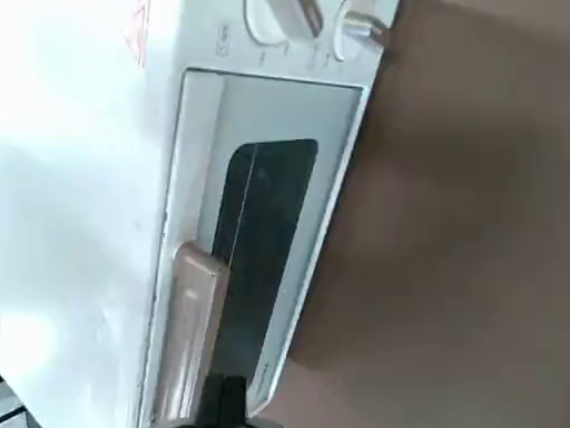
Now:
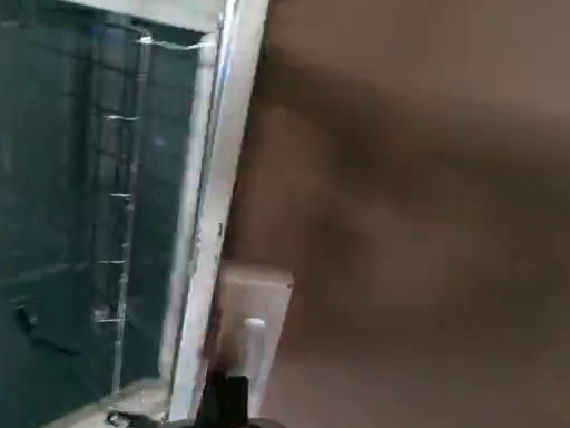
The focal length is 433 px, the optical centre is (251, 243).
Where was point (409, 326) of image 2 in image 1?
[508, 345]
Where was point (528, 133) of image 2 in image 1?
out of view
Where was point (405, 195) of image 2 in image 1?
[514, 241]
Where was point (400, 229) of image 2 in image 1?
[506, 268]
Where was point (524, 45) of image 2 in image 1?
out of view
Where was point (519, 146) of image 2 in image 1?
out of view
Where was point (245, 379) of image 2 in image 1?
on the gripper
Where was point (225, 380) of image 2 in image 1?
on the gripper
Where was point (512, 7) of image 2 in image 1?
out of view
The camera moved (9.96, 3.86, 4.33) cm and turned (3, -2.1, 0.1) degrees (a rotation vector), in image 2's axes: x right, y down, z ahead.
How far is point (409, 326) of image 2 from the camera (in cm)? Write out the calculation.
Match in image 1: (508, 345)
Lens distortion: small
Without the rotation = (508, 345) rotated by (-3, 2.1, -0.1) degrees = (534, 371)
Shift in x = 534 - 409 = 125 px
Pixels from centre = 534 - 251 = 283 px
Depth = (focal length * move right - pixels from centre * move ahead) / shift = (433 * 9.96 - 283 * 4.33) / 125 = (4312.68 - 1225.39) / 125 = 3087.29 / 125 = 24.7 cm
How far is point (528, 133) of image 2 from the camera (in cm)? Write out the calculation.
Match in image 1: out of view, so can't triangulate
Depth by eye ≈ 18.9 cm
